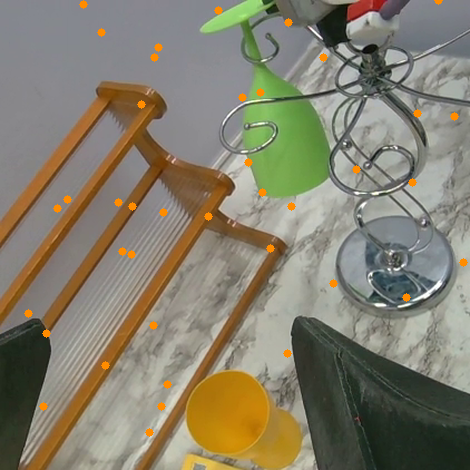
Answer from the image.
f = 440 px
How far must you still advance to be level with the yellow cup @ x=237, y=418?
Roughly 0.108 m.
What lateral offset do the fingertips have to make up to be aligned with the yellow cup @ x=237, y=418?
Right 0.061 m.
